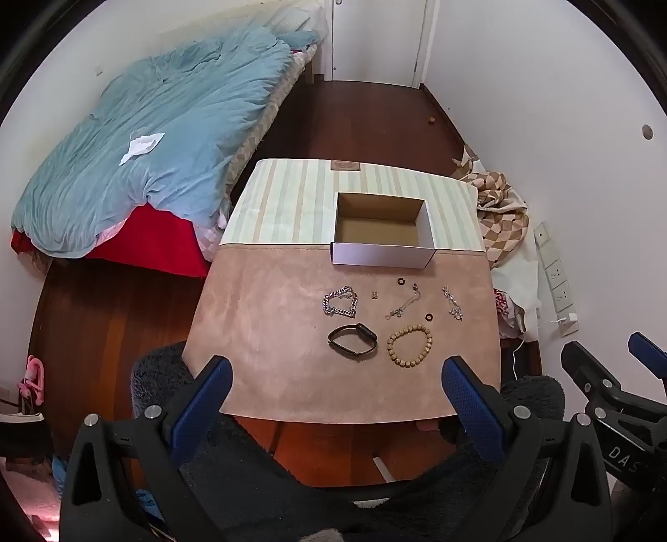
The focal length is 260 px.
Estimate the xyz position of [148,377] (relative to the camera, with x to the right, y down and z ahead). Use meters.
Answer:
(-0.305, 0.154, 0.314)

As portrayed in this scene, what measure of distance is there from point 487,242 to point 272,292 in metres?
0.799

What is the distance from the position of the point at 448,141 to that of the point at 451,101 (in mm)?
385

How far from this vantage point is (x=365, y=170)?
0.593 m

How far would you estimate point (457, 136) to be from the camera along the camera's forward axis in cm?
140.4

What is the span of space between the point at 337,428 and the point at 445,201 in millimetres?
724

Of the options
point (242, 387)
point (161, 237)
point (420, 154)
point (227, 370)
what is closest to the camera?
point (227, 370)

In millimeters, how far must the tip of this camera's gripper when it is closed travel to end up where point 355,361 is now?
279

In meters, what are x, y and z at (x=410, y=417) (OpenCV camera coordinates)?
(0.119, 0.212, 0.352)

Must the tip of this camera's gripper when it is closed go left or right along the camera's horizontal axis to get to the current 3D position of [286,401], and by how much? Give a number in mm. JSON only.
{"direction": "left", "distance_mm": 75}

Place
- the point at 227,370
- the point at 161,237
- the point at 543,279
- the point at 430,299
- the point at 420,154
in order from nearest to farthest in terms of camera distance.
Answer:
the point at 227,370
the point at 430,299
the point at 161,237
the point at 543,279
the point at 420,154

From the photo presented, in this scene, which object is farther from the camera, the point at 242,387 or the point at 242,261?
the point at 242,261

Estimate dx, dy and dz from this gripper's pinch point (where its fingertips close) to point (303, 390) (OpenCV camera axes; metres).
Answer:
(-0.049, 0.132, 0.240)

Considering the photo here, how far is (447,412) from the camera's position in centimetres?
35.3

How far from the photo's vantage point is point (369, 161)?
128.9 cm

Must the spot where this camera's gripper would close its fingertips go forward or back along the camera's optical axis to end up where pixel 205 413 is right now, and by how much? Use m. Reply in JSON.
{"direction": "back", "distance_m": 0.050}

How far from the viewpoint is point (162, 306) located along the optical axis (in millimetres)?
883

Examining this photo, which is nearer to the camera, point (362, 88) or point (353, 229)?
point (353, 229)

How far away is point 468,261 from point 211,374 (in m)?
0.517

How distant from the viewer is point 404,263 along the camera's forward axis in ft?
1.502

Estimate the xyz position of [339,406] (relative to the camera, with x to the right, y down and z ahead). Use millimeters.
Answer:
(7, 190, 361)

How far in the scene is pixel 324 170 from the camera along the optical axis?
59.0 centimetres

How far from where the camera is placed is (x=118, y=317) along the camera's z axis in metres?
0.840

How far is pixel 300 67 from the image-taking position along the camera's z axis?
112.8cm

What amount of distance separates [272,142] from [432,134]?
3.569 ft

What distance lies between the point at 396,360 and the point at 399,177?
1.438 ft

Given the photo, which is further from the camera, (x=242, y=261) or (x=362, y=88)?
(x=362, y=88)
